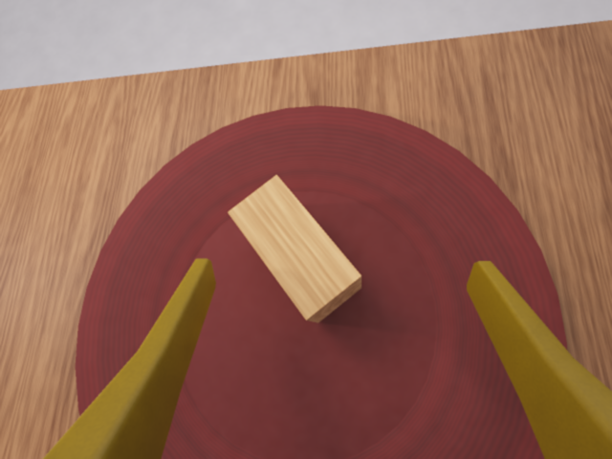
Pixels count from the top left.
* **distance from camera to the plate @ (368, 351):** 16.4 cm
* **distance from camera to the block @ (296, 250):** 14.3 cm
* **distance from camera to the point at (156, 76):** 24.5 cm
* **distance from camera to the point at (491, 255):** 16.0 cm
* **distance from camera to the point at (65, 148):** 23.8 cm
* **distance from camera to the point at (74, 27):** 161.1 cm
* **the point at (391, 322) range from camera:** 16.6 cm
